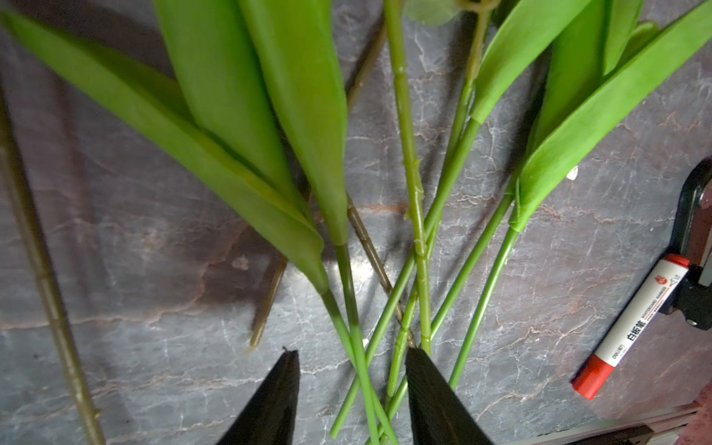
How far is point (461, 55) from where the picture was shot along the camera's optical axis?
4.17 inches

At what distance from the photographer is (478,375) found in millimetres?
192

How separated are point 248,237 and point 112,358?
7.2 centimetres

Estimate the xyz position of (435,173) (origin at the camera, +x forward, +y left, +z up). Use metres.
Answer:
(0.121, -0.040, 0.021)

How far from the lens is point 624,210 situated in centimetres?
18.3

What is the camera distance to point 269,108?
0.227ft

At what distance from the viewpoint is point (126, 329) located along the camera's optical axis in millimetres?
99

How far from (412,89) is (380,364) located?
142 millimetres

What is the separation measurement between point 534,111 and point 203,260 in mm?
169

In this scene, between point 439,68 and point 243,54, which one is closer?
point 243,54

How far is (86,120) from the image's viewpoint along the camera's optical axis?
0.249 feet

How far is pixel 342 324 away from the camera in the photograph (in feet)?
0.349

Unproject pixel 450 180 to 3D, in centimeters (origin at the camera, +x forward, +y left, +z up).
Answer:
(10.7, -4.2, 1.6)

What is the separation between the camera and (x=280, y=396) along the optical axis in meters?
0.072

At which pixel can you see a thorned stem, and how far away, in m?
[409,154], 0.091 m

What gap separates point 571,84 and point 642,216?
166 mm

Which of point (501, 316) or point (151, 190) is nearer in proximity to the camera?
point (151, 190)

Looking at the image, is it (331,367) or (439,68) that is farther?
(331,367)
